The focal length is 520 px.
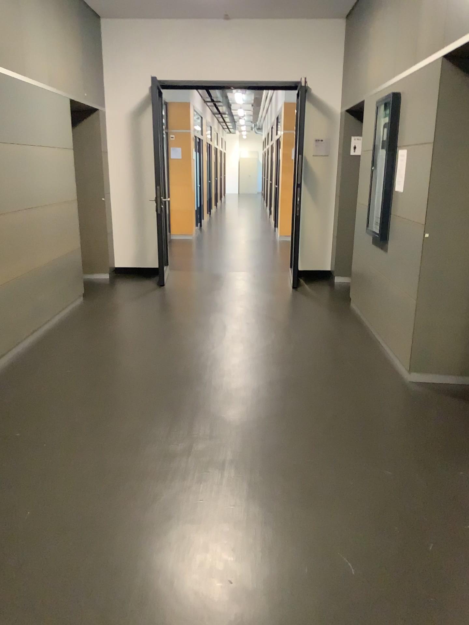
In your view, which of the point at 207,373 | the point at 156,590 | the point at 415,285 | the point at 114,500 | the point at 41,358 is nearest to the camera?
the point at 156,590

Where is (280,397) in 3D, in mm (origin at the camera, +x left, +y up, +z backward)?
(-294, -566, -3367)

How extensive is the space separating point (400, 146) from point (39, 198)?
117 inches

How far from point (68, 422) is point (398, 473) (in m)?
1.83

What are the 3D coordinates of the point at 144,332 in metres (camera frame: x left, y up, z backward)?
(0.81, -0.19, -4.63)

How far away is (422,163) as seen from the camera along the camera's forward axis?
11.1 feet

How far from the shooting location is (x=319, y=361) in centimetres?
400

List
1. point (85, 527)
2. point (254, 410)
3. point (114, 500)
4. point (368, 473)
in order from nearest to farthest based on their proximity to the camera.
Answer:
point (85, 527), point (114, 500), point (368, 473), point (254, 410)

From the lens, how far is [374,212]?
447 cm

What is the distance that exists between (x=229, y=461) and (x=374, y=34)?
3981mm

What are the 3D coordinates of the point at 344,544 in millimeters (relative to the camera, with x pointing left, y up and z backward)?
(-433, -929, -2066)

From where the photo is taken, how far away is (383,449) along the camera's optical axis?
276 cm

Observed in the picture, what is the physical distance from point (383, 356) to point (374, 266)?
2.77 ft

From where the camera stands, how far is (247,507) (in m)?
2.28

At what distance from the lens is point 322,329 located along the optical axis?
4746 millimetres

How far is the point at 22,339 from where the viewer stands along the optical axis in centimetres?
422

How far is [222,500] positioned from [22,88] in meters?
3.52

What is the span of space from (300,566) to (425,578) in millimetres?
452

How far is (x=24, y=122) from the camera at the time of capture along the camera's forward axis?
412 centimetres

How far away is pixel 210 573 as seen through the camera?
1.91 metres

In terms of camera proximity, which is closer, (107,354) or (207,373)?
(207,373)

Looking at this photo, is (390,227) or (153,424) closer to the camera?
(153,424)

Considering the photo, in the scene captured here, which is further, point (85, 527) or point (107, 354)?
point (107, 354)
